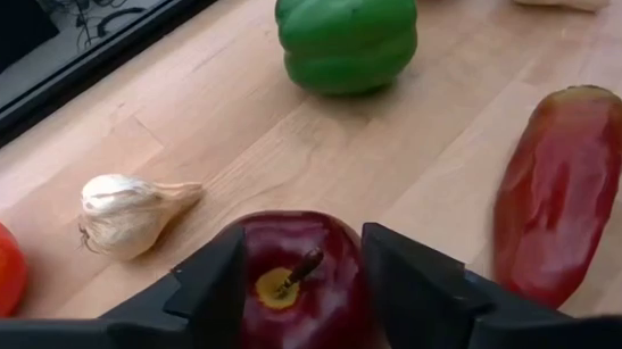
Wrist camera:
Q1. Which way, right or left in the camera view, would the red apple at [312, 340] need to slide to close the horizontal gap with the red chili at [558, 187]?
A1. right

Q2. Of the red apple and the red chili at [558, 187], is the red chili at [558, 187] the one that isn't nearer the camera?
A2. yes

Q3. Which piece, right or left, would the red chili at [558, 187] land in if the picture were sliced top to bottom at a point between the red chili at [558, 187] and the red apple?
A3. right

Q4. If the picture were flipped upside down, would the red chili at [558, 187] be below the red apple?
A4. yes

